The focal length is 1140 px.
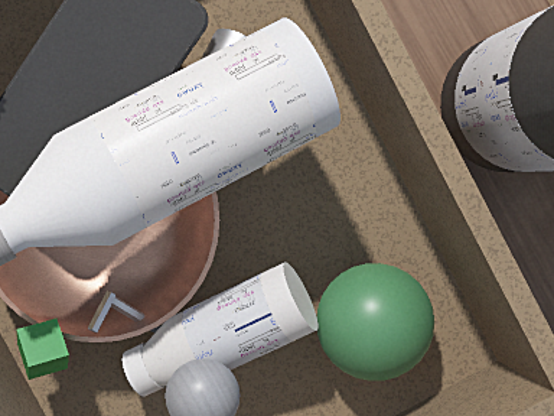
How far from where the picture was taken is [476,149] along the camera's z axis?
0.693 metres

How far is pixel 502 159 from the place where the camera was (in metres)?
0.667

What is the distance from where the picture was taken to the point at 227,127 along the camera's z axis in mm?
583

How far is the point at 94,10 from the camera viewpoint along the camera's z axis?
64.5 centimetres

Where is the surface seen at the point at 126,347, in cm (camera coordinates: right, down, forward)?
(-9.6, 8.9, 72.0)

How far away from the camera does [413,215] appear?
73.3cm

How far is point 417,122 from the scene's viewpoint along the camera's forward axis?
0.614 meters

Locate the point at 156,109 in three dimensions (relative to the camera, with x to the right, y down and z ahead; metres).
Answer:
(-0.062, -0.051, 0.581)

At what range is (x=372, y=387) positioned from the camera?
28.88 inches

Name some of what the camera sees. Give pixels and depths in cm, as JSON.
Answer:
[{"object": "cube", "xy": [42, 348], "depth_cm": 64.2}, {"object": "bottle", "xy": [166, 146], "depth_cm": 57.6}, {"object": "ball", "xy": [375, 321], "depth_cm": 66.1}]

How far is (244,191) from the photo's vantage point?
72.4 cm
